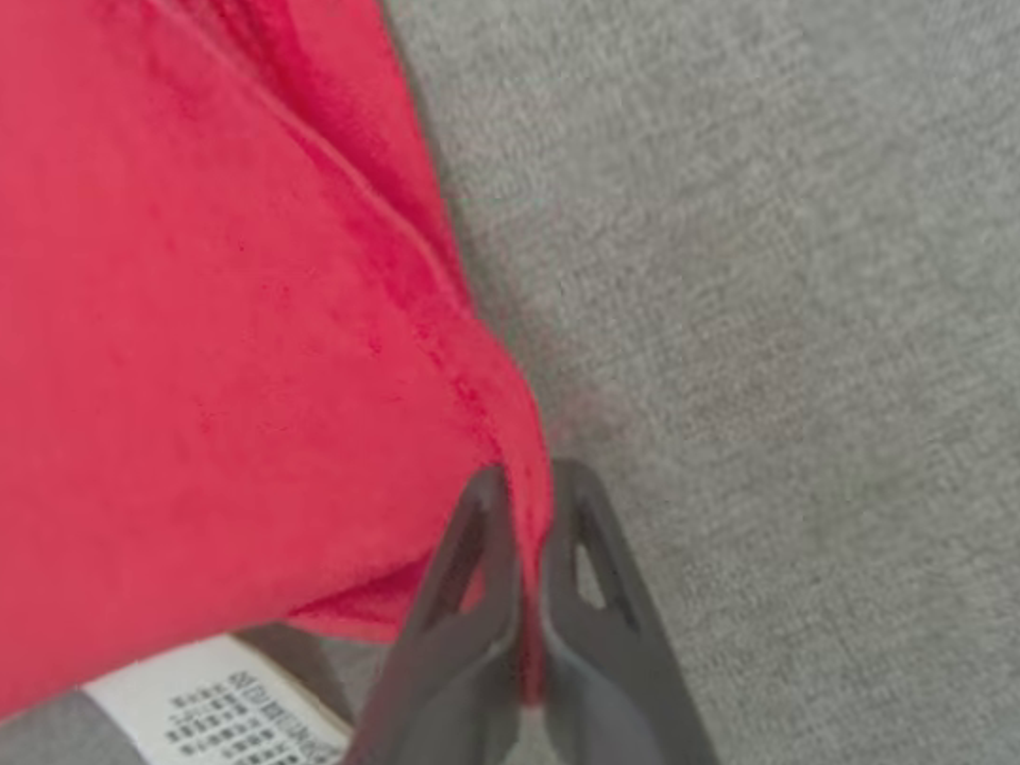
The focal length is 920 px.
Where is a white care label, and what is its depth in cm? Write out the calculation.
Position in the image: (220, 722)
Edge pixels: (139, 758), (330, 676)
Apparent size = √((330 − 139)² + (758 − 676)²) = 208 px
Physical size ≈ 2.9 cm
Distance from the camera = focal length × physical size ÷ apparent size = 920 × 2.9 ÷ 208 = 12.8 cm
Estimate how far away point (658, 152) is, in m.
0.12
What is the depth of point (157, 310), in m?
0.13
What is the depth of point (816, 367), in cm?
11.6
